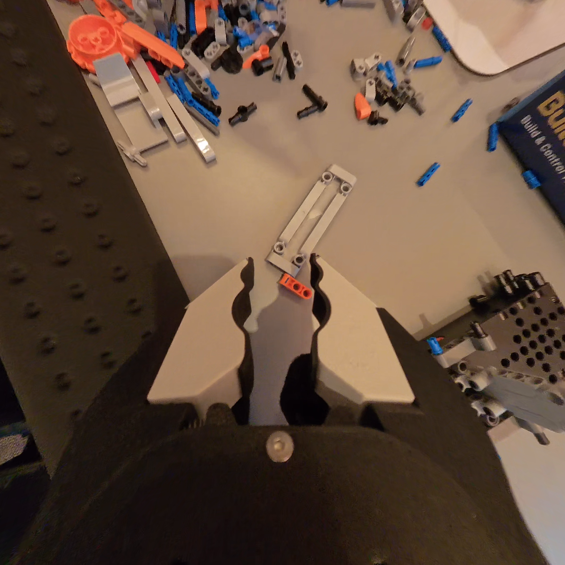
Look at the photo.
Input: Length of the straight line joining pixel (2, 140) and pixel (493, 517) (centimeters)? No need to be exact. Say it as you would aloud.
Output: twenty-six centimetres
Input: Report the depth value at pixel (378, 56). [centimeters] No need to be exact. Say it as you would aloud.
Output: nineteen centimetres
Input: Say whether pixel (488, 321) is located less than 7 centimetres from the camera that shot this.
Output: no
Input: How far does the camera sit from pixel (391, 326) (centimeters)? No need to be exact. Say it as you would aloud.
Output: eight centimetres
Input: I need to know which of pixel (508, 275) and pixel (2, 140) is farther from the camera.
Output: pixel (508, 275)
